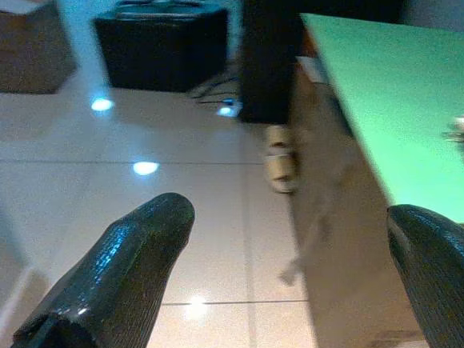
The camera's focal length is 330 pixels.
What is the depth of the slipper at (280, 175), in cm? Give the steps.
Actual span: about 13.1 cm
Edges: (278, 155), (283, 192)
Span in pixels = sqrt((283 - 278)^2 + (192 - 155)^2) = 37 px
Distance = focal length * actual span / span in pixels = 330 * 13.1 / 37 = 116.8 cm
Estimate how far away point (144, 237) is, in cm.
7.3
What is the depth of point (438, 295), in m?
0.074
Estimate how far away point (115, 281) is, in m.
0.063
